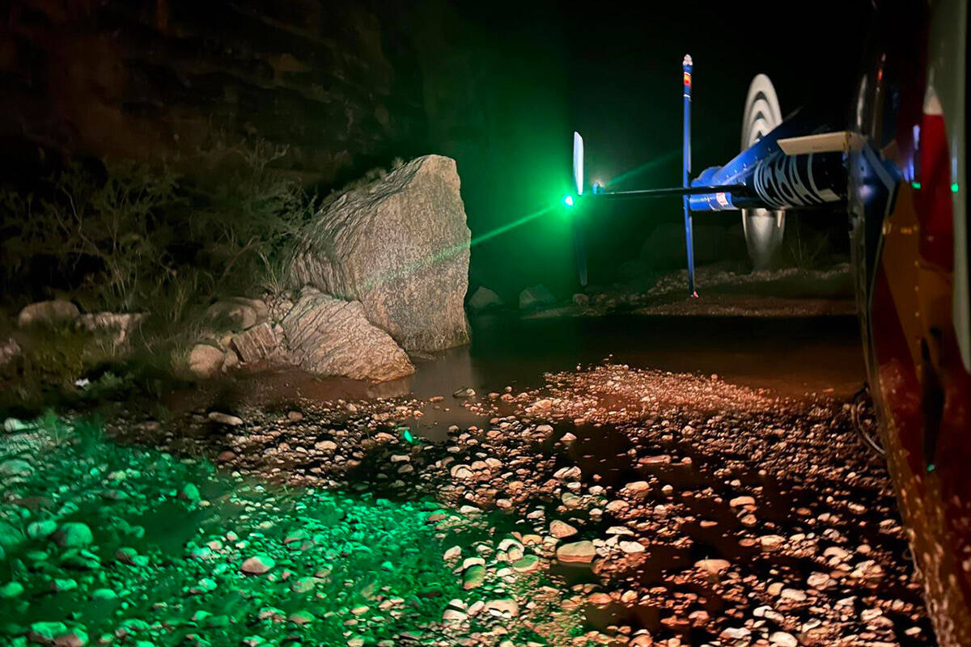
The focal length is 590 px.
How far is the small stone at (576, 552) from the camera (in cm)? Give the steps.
Endpoints: (555, 554), (596, 551)
Actual size ≈ 20.6 cm
Apparent size = √((596 − 555)² + (554 − 551)²) = 41 px
Distance from the camera = focal length × actual size ÷ apparent size = 590 × 20.6 ÷ 41 = 296.4 cm
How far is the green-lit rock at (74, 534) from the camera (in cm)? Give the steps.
Endpoints: (54, 534), (93, 534)
Actual size ≈ 18.9 cm
Apparent size = 93 − 54 = 39 px
Distance from the camera = focal length × actual size ÷ apparent size = 590 × 18.9 ÷ 39 = 285.9 cm
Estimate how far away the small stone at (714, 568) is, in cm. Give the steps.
Endpoints: (694, 564), (730, 565)
Actual size ≈ 16.6 cm
Apparent size = √((730 − 694)² + (565 − 564)²) = 36 px
Distance from the camera = focal length × actual size ÷ apparent size = 590 × 16.6 ÷ 36 = 272.1 cm
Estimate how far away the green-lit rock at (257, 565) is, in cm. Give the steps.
Endpoints: (241, 564), (275, 564)
Actual size ≈ 16.2 cm
Apparent size = 275 − 241 = 34 px
Distance from the camera = focal length × actual size ÷ apparent size = 590 × 16.2 ÷ 34 = 281.1 cm
